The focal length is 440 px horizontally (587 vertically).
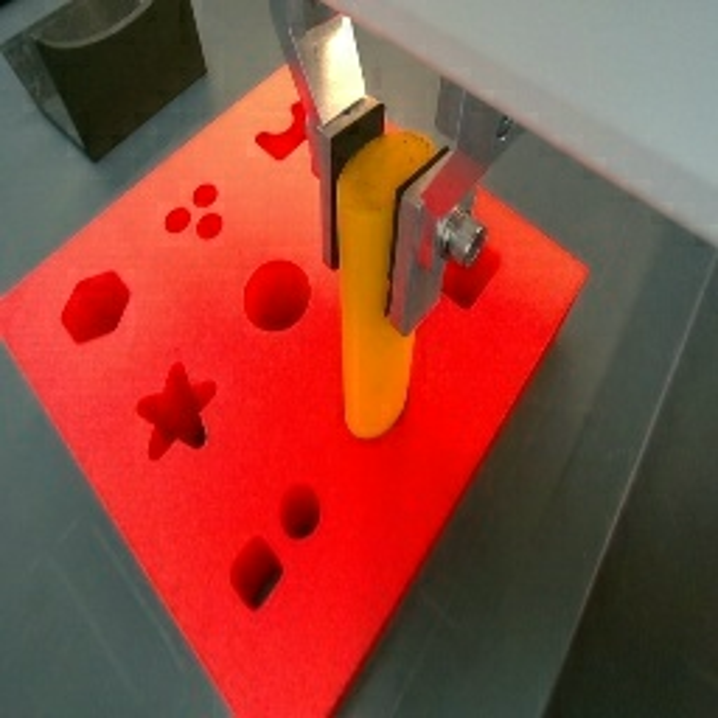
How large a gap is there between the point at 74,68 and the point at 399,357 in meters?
0.302

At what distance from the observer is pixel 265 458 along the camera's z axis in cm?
19.4

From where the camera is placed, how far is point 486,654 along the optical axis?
0.206m

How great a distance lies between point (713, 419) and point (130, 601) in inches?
11.64

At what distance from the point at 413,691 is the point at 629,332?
209 millimetres

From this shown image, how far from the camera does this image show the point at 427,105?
14.42 inches

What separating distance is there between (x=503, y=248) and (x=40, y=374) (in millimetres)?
242

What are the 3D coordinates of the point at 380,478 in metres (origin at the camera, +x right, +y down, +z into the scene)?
(0.013, 0.038, 0.190)

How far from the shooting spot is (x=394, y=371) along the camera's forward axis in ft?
0.552

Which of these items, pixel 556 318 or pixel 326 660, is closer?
pixel 326 660

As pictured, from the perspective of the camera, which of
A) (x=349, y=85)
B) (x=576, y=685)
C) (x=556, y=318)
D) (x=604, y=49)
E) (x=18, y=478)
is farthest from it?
(x=18, y=478)

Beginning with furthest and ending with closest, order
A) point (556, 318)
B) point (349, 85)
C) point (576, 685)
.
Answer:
point (556, 318), point (576, 685), point (349, 85)

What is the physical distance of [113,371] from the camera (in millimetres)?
212

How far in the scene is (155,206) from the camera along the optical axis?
0.257 metres

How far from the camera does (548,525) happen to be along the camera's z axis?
0.229 meters

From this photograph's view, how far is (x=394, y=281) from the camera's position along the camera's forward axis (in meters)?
0.131

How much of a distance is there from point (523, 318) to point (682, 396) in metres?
0.105

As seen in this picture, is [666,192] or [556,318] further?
[556,318]

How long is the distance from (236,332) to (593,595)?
0.201 metres

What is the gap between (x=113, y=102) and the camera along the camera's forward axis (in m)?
0.341

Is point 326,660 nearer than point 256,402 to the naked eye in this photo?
Yes

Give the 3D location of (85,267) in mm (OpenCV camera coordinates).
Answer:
(-145, -39, 239)

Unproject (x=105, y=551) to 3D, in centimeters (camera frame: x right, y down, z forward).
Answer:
(-12.9, 7.5, 22.9)
